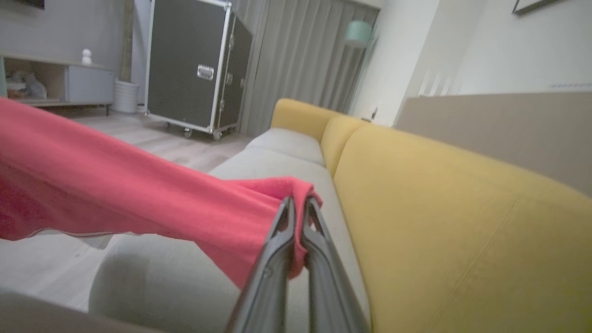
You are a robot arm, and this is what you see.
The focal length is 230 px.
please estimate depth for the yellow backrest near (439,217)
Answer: Approx. 0.407 m.
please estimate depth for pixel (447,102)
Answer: Approx. 1.018 m.
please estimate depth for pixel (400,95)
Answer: Approx. 1.497 m.
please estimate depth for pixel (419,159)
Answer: Approx. 0.565 m.
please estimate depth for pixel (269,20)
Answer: Approx. 2.946 m.
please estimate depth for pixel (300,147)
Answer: Approx. 1.732 m.
